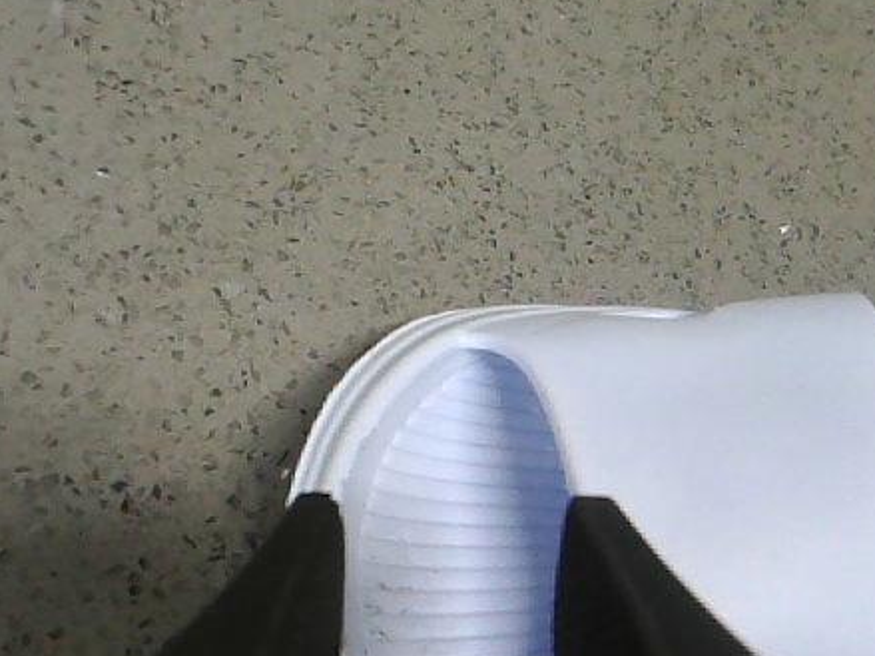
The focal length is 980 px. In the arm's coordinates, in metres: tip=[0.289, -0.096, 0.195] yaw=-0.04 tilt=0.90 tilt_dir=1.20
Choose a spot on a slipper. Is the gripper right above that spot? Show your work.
Slipper: at (872, 503)
Where the gripper would land: (272, 646)
Error right in the image ≈ 0.094 m
Error up in the image ≈ 0.025 m
Image right, in the arm's axes = (cos(yaw), sin(yaw)) = (cos(-0.04), sin(-0.04)) = (0.999, -0.040)
Image up, in the arm's axes = (-sin(yaw), cos(yaw)) = (0.040, 0.999)
Move = error right × image right + error up × image up = 0.094 × (0.999, -0.040) + 0.025 × (0.040, 0.999) = (0.095, 0.021) m
Target = tip + move = (0.289, -0.096) + (0.095, 0.021) = (0.384, -0.075) m
Distance to move = √(0.095² + 0.021²) = 0.097 m
Lined up (within 0.02 m)? 0.097 ≥ 0.02, so no
